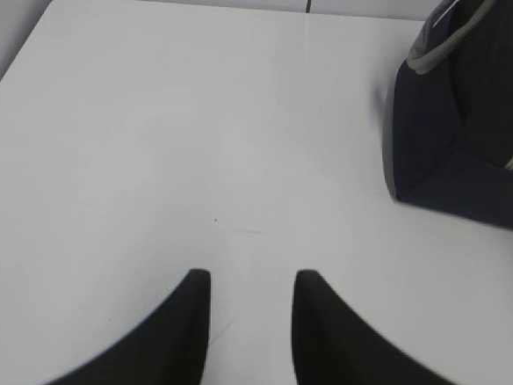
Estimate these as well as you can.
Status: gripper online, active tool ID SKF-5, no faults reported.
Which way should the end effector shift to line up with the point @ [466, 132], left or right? right
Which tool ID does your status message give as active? The active tool ID is SKF-5.
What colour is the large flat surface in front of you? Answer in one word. White
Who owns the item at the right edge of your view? Can't tell from the photo.
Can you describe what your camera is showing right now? I see a mostly bare white surface with a few small marks, a dark fabric-like object at the upper right, and two black gripper fingers at the bottom.
